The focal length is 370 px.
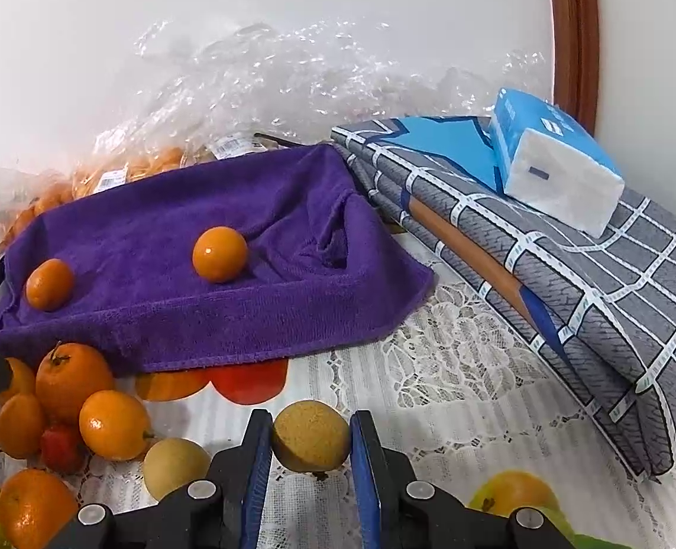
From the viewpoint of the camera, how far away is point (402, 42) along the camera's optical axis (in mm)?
414

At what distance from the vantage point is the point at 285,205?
0.911 ft

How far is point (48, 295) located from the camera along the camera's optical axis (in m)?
0.201

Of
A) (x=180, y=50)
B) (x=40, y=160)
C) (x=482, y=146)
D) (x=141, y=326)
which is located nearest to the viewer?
(x=141, y=326)

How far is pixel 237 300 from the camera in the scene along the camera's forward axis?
0.153 m

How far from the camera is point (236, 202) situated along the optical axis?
30.0cm

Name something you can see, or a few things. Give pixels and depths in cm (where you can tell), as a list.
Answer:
- small red fruit (62, 447): 11.3 cm
- tissue pack (553, 175): 21.2 cm
- round yellow-brown fruit (310, 438): 9.7 cm
- folded grey checked cloth (630, 305)

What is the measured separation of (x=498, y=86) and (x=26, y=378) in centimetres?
59.1

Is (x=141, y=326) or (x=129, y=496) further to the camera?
(x=141, y=326)

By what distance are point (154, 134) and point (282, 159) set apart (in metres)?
0.212

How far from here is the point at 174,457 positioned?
0.352 feet

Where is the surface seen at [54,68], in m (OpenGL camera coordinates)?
(-0.392, 0.323, -0.344)

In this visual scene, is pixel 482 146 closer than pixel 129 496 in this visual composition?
No

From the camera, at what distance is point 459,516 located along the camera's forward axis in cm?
6.3

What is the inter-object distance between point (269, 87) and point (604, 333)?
0.417 metres

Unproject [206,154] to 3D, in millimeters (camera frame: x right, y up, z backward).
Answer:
(-136, 132, -356)

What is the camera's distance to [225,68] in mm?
391

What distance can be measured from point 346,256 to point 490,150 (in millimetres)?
202
